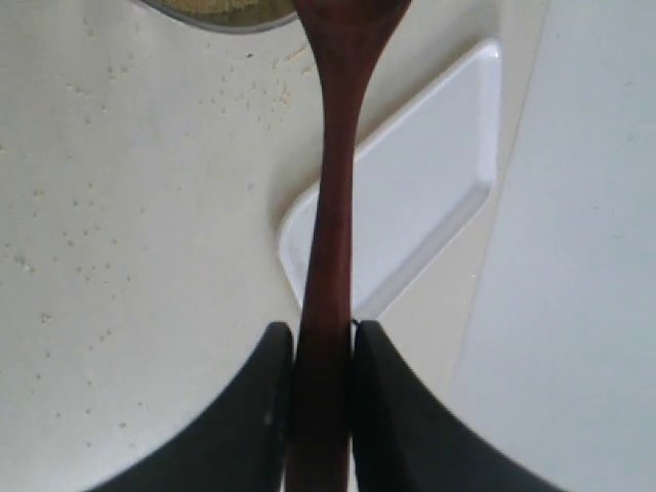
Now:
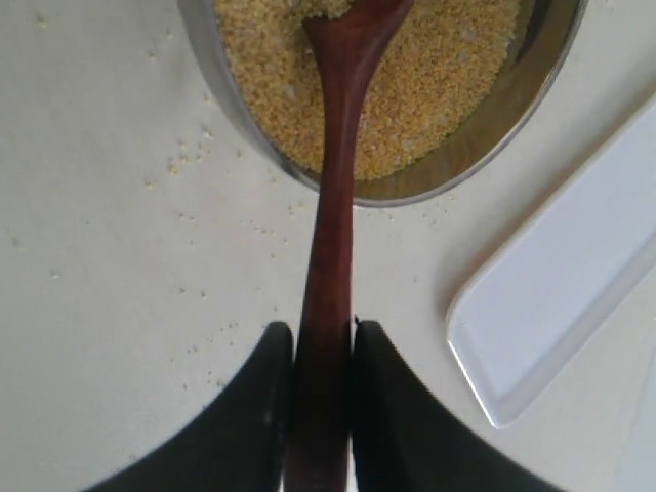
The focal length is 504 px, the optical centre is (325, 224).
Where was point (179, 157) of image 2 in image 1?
out of view
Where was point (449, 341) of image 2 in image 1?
[283, 257]
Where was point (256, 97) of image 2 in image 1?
out of view
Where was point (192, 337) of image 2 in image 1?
out of view
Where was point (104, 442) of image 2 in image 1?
out of view
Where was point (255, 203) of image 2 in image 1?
[67, 53]
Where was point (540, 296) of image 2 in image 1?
[370, 230]
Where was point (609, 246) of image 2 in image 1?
[431, 193]
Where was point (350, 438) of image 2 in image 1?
on the gripper
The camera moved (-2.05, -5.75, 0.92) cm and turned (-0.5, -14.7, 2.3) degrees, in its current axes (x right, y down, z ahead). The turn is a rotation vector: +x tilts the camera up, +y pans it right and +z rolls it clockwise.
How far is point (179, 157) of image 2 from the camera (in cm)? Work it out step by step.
In image 1: out of view, so can't triangulate
Depth ≈ 18.4 cm
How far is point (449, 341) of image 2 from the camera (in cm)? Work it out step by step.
In image 1: (283, 257)
Lens distortion: small
With the camera's turn undone = (283, 257) rotated by (0.5, 14.7, -2.3) degrees = (415, 252)
Parallax in y = 252 − 341 = -89 px
Pixels from centre = 252 − 224 = 28 px
Depth = (focal length × move down − pixels from centre × move ahead) / parallax = (504 × (-5.75) − 28 × 0.92) / (-89) = (-2898 − 25.76) / (-89) = -2923.76 / (-89) = 32.9 cm
